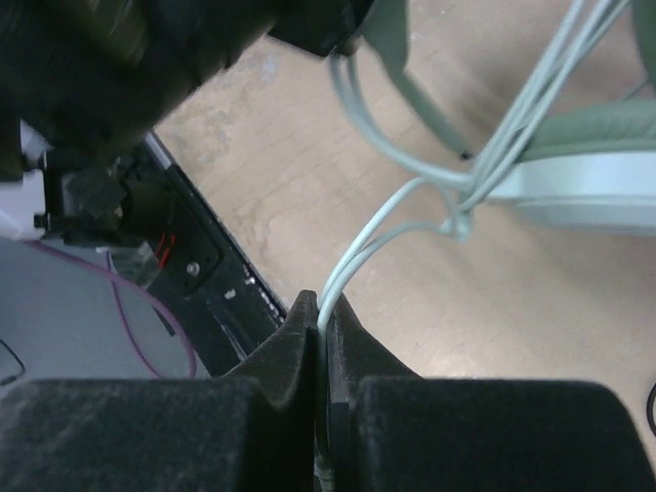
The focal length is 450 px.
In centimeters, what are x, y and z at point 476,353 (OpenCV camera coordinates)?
(11.9, 8.6, 35.7)

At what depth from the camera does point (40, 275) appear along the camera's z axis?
607mm

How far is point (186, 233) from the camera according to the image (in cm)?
48.3

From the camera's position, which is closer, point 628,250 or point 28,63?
point 28,63

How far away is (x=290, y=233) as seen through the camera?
1.431 feet

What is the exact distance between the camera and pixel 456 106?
14.37 inches

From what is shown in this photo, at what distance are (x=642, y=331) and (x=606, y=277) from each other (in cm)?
4.3

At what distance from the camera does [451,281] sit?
366 mm

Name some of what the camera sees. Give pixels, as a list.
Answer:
- mint-green cable [376, 231]
- ear cup [653, 128]

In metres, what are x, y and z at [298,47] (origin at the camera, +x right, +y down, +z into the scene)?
(-0.014, -0.093, 0.209)

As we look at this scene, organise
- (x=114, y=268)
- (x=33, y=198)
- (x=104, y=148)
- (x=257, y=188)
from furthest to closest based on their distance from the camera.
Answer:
1. (x=114, y=268)
2. (x=257, y=188)
3. (x=33, y=198)
4. (x=104, y=148)

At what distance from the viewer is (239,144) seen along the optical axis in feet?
1.528

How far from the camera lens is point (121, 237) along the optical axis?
42.9cm

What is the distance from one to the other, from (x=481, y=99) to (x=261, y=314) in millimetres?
279

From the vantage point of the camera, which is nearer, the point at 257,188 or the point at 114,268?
the point at 257,188

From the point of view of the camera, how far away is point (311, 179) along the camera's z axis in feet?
1.401

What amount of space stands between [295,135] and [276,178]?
0.046 meters

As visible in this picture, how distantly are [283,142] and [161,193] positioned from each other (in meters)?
0.147
